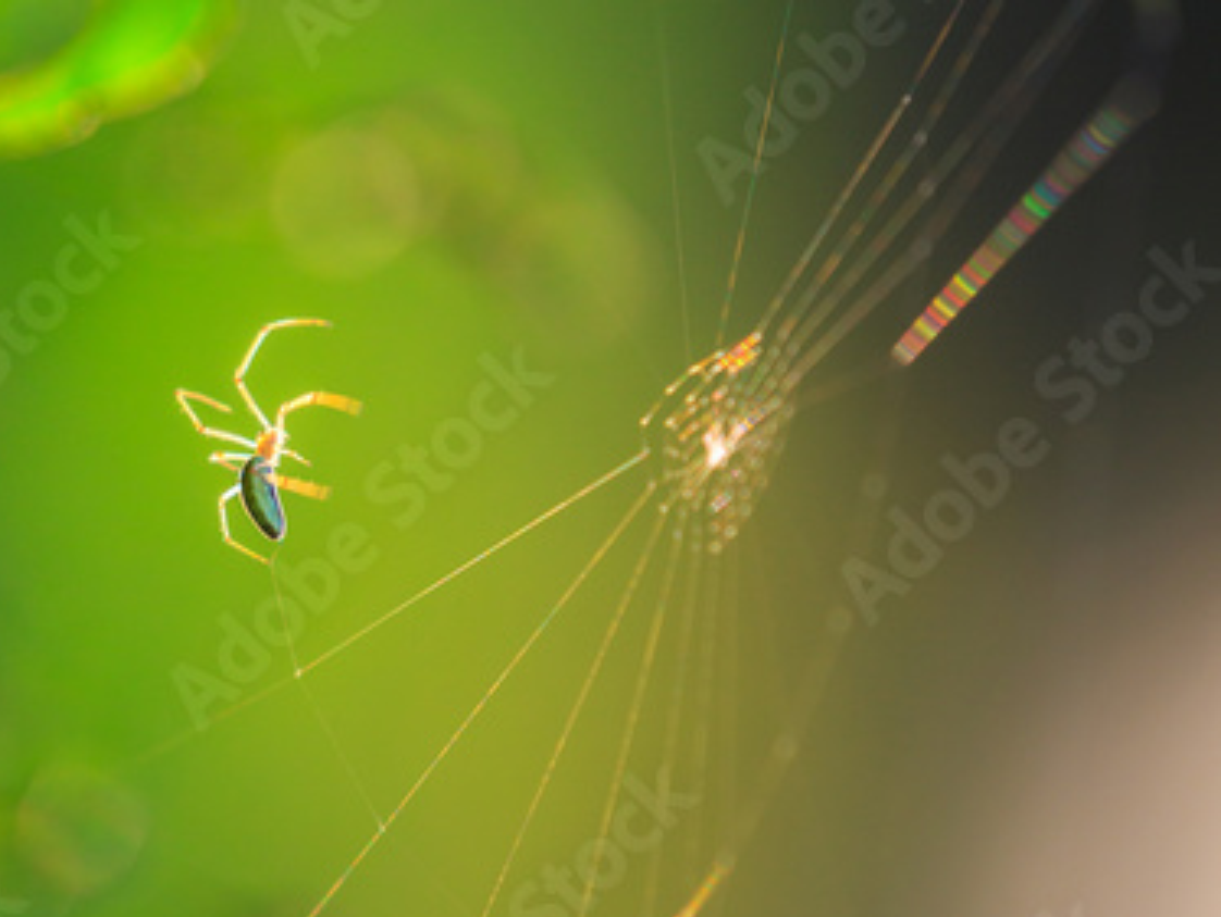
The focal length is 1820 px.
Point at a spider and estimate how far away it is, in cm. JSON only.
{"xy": [266, 445], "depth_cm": 11.5}
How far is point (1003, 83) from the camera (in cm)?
14.1
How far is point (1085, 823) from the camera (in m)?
0.156
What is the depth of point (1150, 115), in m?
0.147
